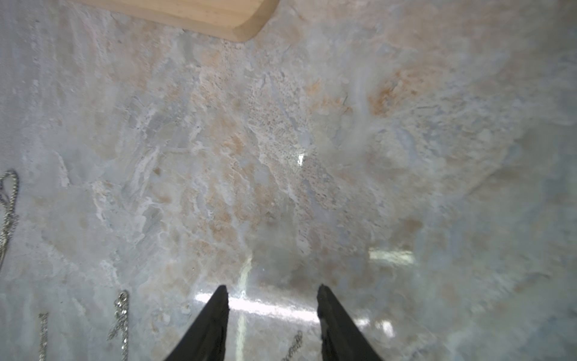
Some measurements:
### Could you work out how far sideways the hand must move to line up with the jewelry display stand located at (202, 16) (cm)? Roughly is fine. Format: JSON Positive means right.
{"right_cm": -4}

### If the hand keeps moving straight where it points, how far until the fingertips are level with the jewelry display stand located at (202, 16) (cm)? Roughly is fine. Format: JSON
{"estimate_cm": 7}

